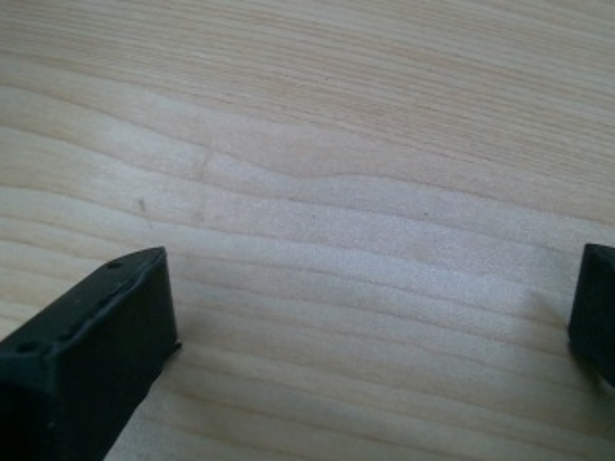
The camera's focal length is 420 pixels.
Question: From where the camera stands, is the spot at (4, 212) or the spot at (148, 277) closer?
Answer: The spot at (148, 277).

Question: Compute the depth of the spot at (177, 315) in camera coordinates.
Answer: About 10.0 centimeters.

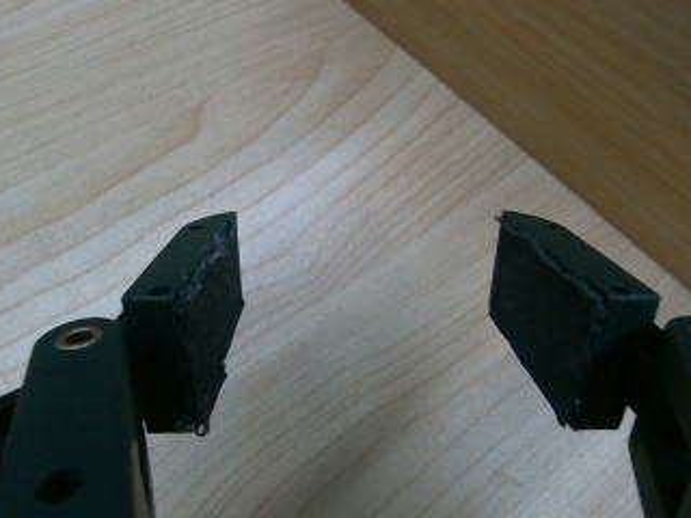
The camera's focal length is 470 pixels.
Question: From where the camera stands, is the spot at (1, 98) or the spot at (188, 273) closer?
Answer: The spot at (188, 273).

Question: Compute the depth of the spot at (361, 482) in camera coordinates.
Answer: About 10.9 centimeters.

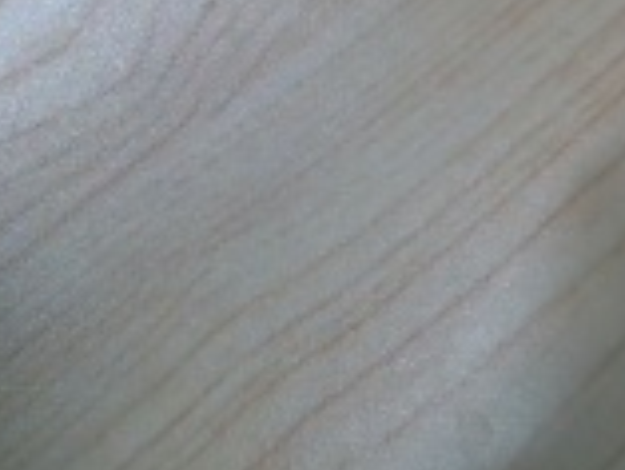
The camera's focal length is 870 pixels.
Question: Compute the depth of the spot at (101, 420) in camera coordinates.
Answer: About 8.9 centimeters.

